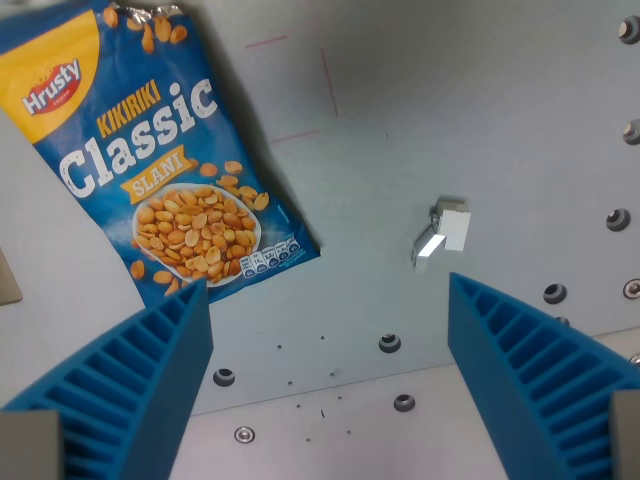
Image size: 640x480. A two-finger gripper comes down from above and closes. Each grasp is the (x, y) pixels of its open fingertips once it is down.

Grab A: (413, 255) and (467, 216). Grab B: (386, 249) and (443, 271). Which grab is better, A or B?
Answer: B

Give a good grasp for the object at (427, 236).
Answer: [[410, 224], [469, 247]]

